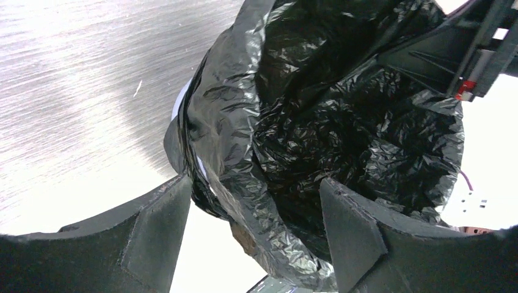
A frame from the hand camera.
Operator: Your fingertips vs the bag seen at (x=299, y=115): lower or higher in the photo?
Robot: Lower.
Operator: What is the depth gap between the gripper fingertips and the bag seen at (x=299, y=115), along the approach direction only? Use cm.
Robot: ~20.2 cm.
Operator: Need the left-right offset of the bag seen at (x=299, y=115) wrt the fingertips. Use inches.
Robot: 2.4 in right.
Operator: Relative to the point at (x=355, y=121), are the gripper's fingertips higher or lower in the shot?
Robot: Lower.
